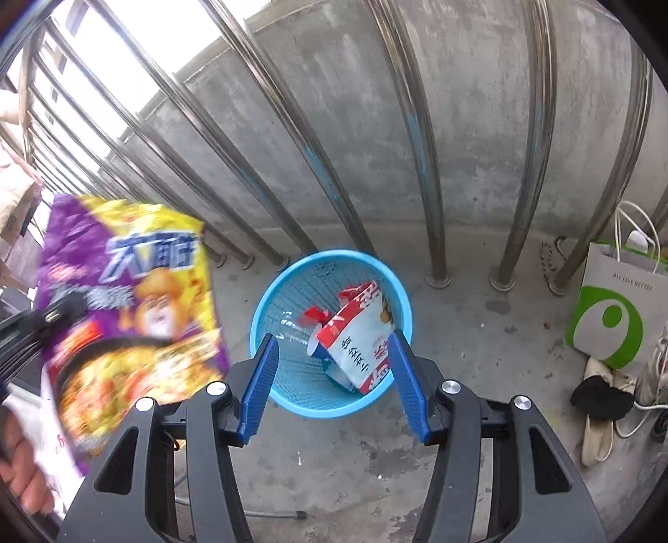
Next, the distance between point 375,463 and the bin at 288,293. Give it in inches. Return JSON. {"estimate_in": 15.0}
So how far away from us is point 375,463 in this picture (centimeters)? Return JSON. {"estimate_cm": 40.3}
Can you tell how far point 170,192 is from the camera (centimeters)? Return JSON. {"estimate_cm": 53.9}
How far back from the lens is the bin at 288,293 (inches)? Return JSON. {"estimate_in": 17.2}
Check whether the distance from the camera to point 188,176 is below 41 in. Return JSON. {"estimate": true}
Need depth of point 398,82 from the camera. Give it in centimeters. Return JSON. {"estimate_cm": 20.0}
